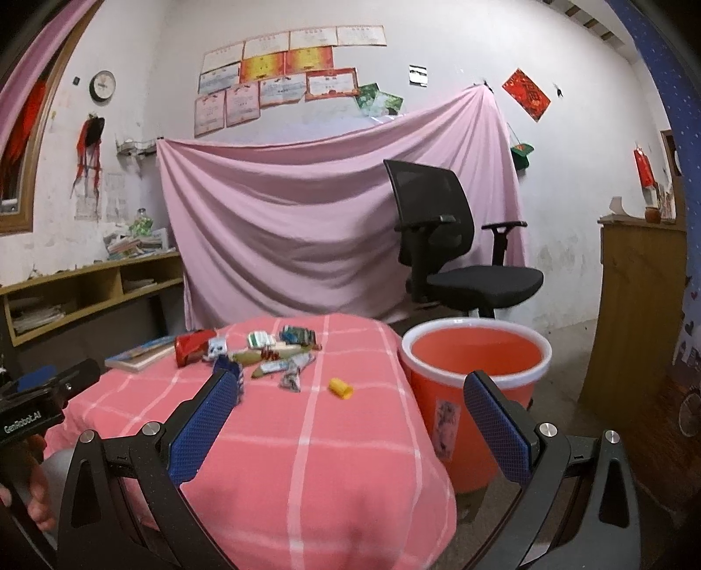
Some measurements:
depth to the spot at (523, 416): 3 inches
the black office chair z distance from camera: 30 inches
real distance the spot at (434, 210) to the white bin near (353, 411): not in this picture
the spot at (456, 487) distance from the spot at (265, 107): 67 inches
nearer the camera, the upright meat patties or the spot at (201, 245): no upright meat patties in this image
